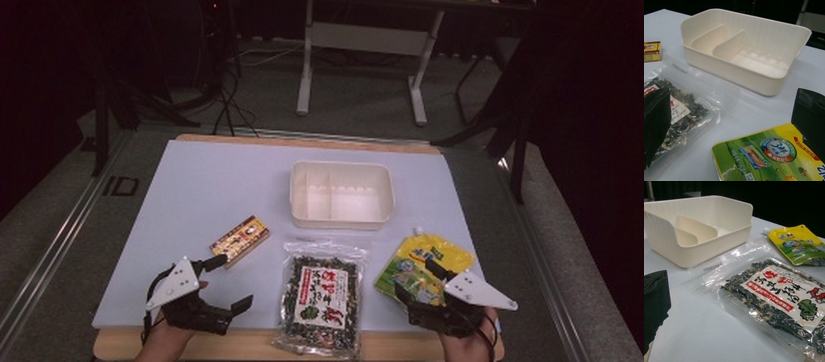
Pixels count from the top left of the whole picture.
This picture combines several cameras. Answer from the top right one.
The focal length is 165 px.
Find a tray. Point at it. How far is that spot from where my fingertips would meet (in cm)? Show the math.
Where the fingertips would meet: at (728, 99), depth ~ 11.2 cm
Tray: at (766, 85), depth ~ 27.9 cm
Forward = object depth - fingertip depth = 27.9 - 11.2 = 16.7 cm
Right of the fingertips ~ 7.8 cm
Down from the fingertips ~ -1.4 cm
Distance = sqrt(forward**2 + right**2 + down**2) = sqrt(16.7**2 + 7.8**2 + (-1.4)**2) = 18.5 cm
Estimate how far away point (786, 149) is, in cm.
20.2
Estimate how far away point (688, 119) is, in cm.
23.8
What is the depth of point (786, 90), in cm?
31.7
